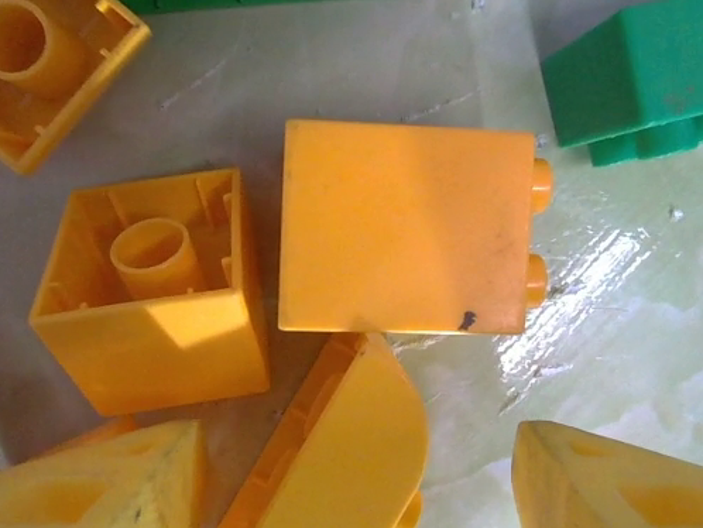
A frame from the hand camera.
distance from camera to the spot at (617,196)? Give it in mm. Looks like 118 mm.
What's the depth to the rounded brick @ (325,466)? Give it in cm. The depth is 8.4 cm.
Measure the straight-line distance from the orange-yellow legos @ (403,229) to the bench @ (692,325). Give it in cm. The distance is about 7.7 cm.
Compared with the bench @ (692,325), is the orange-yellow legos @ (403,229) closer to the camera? yes
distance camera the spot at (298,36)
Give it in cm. It's roughly 11.1 cm from the lens.
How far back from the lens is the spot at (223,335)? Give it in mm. About 91 mm.
